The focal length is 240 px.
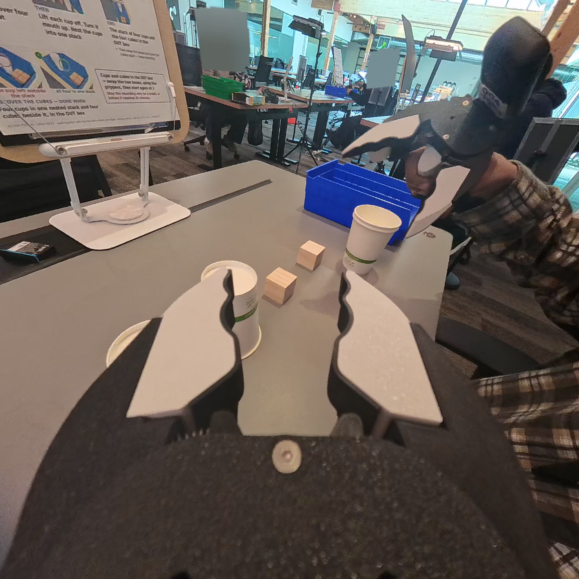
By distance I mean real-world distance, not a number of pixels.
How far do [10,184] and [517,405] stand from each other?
1.603 m

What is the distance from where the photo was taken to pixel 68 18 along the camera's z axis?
321 millimetres

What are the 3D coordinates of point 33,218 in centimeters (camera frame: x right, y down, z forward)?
(-49.8, -13.9, 47.2)

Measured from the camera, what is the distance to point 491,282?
200.1cm

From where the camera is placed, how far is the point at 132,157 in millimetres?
2683

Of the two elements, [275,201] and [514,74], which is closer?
[514,74]

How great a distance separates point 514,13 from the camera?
13.855 feet

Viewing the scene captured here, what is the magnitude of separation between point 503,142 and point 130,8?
1.895 m

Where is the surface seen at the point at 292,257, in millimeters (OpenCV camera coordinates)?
(7, -67, 518)

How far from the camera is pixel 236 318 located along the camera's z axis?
280 millimetres

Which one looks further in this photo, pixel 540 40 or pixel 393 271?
pixel 393 271

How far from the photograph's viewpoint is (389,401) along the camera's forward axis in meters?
0.064

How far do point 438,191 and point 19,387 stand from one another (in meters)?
0.504

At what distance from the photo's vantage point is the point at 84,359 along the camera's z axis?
29.3 centimetres

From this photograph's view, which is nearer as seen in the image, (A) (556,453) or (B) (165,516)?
(B) (165,516)

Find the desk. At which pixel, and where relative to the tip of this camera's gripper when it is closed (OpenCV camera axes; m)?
[125,297], offset (-0.248, 0.022, 0.226)

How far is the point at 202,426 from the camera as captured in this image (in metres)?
0.067

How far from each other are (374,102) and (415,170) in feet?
13.417
